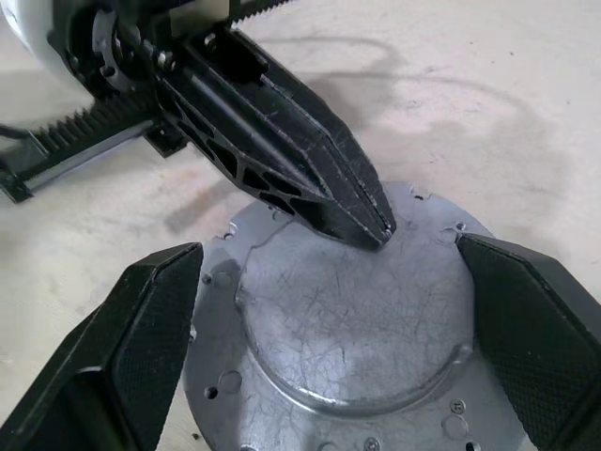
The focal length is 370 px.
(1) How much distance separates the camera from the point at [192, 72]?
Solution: The depth of the point at [192, 72] is 0.101 m.
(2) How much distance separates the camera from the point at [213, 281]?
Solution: The depth of the point at [213, 281] is 0.103 m.
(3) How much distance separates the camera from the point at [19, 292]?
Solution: The depth of the point at [19, 292] is 0.158 m.
